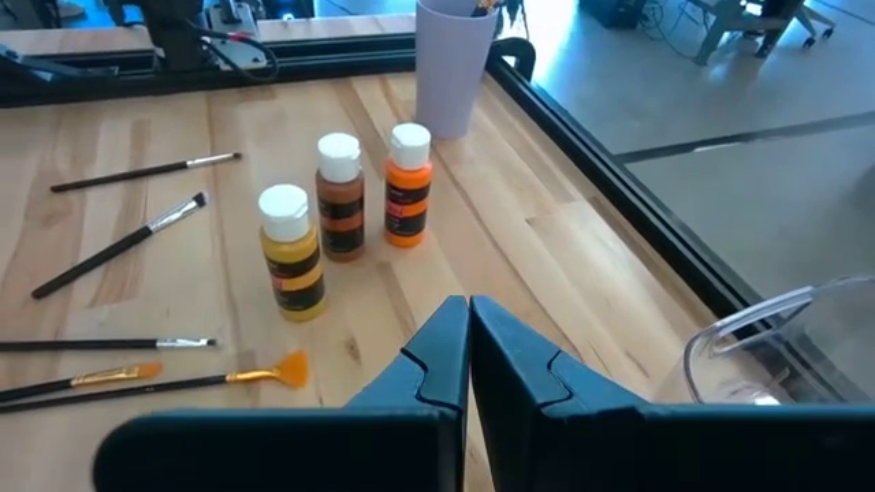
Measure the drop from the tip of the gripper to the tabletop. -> About 7.1in
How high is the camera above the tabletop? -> About 10.7in
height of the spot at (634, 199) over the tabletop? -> About 0.6in
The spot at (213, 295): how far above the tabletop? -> About 0.0in
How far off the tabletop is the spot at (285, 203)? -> About 3.9in
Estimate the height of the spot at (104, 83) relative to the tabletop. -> About 0.6in
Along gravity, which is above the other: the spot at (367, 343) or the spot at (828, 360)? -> The spot at (828, 360)
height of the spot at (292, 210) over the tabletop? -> About 3.9in
